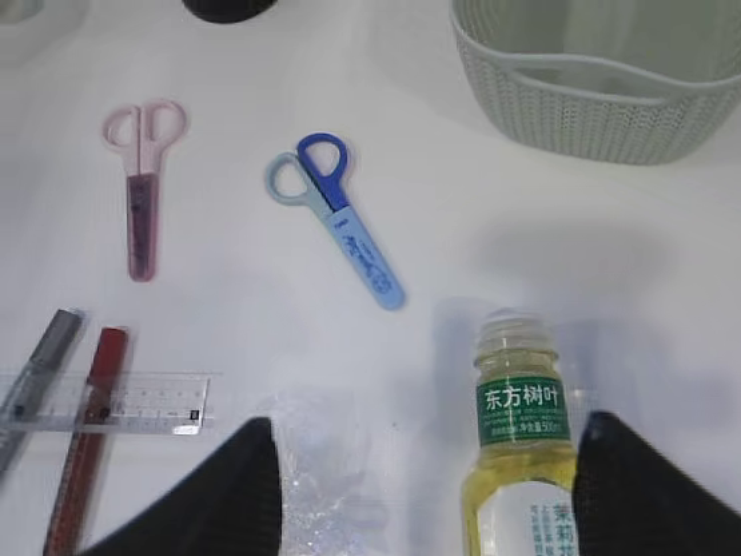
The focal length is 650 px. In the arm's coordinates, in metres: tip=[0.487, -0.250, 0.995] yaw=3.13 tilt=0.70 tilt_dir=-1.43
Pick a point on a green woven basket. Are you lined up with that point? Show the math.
Green woven basket: at (614, 68)
Spot straight below the gripper: (470, 458)
Error right in the picture ≈ 0.067 m
Error up in the picture ≈ 0.155 m
Picture right, in the arm's axes = (cos(yaw), sin(yaw)) = (cos(3.13), sin(3.13)) = (-1.000, 0.012)
Picture up, in the arm's axes = (-sin(yaw), cos(yaw)) = (-0.012, -1.000)
Move = error right · picture right + error up · picture up = 0.067 · (-1.000, 0.012) + 0.155 · (-0.012, -1.000) = (-0.069, -0.154) m
Target = tip + move = (0.487, -0.250) + (-0.069, -0.154) = (0.418, -0.404) m
Length of the move = √((-0.069)² + (-0.154)²) = 0.169 m
Lined up (within 0.02 m)? 0.169 ≥ 0.02, so no
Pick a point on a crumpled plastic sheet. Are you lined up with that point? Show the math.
Crumpled plastic sheet: at (322, 496)
Spot straight below the gripper: (470, 458)
Error right in the picture ≈ -0.076 m
Error up in the picture ≈ -0.018 m
Picture right, in the arm's axes = (cos(yaw), sin(yaw)) = (cos(3.13), sin(3.13)) = (-1.000, 0.012)
Picture up, in the arm's axes = (-sin(yaw), cos(yaw)) = (-0.012, -1.000)
Move = error right · picture right + error up · picture up = -0.076 · (-1.000, 0.012) + (-0.018) · (-0.012, -1.000) = (0.076, 0.017) m
Target = tip + move = (0.487, -0.250) + (0.076, 0.017) = (0.563, -0.233) m
Length of the move = √(0.076² + 0.017²) = 0.078 m
Lined up (within 0.02 m)? 0.078 ≥ 0.02, so no
